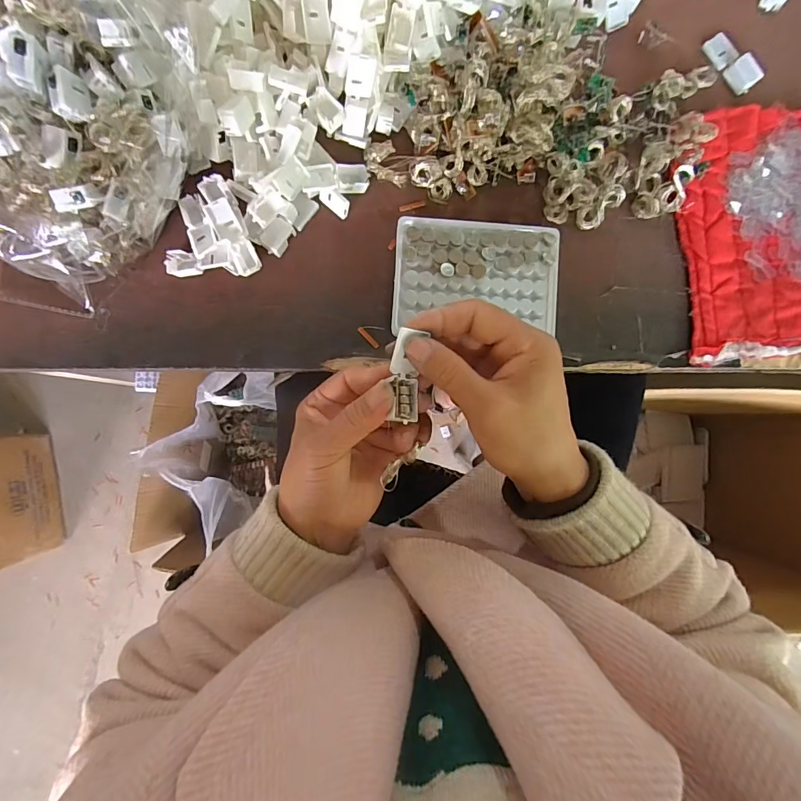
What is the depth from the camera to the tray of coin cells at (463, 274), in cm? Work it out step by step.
Opposite edges: (393, 277), (558, 277)
Real span parallel to the image plane ≈ 13.3 cm
Apparent span = 558 − 393 = 165 px
Focal length ≈ 420 px
Distance = focal length × real span / apparent span = 420 × 13.3 / 165 = 33.9 cm
